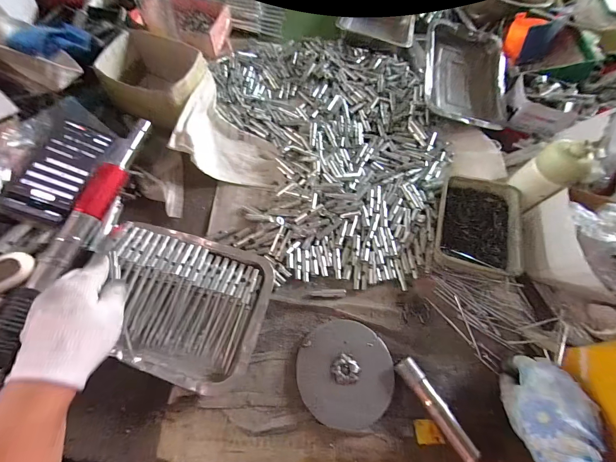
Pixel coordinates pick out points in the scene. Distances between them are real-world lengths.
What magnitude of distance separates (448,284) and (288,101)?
1.576 feet

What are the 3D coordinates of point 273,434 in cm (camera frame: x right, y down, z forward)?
(-4.1, 24.2, 33.9)

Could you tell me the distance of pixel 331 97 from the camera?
1.987 feet

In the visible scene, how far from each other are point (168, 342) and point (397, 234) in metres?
0.373

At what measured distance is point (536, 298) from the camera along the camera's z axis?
0.445 meters

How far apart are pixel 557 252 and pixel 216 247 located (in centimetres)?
51.8

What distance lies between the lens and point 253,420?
34.5 cm

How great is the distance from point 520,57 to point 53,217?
38.65 inches

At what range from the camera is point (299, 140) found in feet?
1.823

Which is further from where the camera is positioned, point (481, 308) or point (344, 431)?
point (481, 308)

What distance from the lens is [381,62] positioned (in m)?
0.665

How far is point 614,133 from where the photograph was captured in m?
0.444

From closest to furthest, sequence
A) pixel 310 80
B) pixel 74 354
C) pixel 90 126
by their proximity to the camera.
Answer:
pixel 74 354, pixel 90 126, pixel 310 80

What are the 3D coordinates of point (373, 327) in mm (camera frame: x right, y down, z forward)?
(94, 139, 413)

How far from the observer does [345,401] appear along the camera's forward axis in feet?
1.172

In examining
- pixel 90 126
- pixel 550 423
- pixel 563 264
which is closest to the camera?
pixel 550 423

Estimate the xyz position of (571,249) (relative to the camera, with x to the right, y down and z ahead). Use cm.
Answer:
(38.0, 2.7, 41.0)

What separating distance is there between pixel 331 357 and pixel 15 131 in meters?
0.553

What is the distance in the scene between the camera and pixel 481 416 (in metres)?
0.372

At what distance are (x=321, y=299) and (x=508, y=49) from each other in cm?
74.8

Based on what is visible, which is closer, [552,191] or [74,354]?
[74,354]

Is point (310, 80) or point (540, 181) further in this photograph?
point (310, 80)

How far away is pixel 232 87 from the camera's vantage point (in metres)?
0.611
